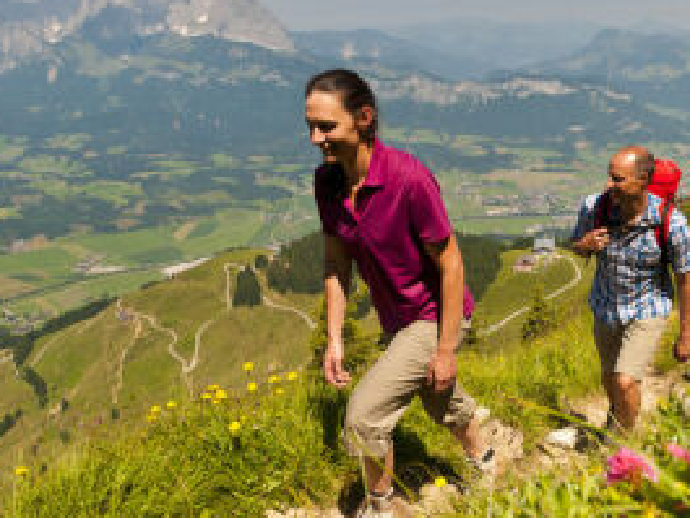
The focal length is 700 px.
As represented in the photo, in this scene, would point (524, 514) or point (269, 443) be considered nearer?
point (524, 514)

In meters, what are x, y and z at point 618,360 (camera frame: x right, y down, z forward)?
(2.41, 0.90, 5.78)

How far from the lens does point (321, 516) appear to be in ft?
17.9

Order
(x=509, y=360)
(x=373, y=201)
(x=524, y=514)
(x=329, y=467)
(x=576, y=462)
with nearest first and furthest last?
(x=524, y=514) → (x=576, y=462) → (x=373, y=201) → (x=329, y=467) → (x=509, y=360)

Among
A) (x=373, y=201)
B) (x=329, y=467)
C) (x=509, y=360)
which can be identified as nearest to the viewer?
(x=373, y=201)

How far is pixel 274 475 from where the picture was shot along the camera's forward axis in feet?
18.5

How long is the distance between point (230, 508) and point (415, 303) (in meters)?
2.07

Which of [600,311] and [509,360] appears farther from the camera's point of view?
[509,360]

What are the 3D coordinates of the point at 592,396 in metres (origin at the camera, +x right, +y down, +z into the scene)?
(2.88, 1.60, 7.64)

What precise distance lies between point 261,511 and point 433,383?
5.39ft

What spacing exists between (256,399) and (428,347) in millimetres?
2219

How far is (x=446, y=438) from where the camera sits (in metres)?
6.45

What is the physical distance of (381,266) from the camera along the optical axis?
5.15 m

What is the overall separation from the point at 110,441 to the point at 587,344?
597cm

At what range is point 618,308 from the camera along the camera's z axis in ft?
19.2

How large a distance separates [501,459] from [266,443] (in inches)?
83.3

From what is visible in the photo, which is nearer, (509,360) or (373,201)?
(373,201)

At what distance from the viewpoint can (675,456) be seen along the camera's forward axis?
6.33 ft

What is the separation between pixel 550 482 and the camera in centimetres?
260

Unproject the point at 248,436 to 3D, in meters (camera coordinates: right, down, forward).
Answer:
(-0.76, 1.49, 5.88)

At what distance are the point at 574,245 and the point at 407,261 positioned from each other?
1.84 m

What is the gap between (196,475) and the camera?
5416mm

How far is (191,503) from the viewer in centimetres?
511
